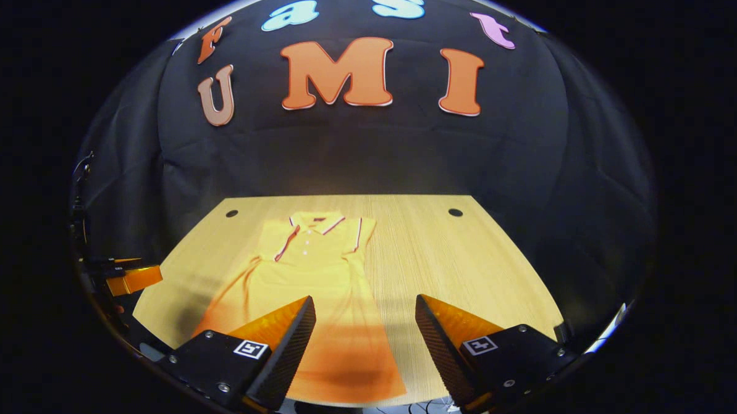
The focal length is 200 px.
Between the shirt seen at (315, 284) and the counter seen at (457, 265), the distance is 0.316 metres.
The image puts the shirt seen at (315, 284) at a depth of 0.357 metres.
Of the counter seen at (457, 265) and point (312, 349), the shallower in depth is point (312, 349).
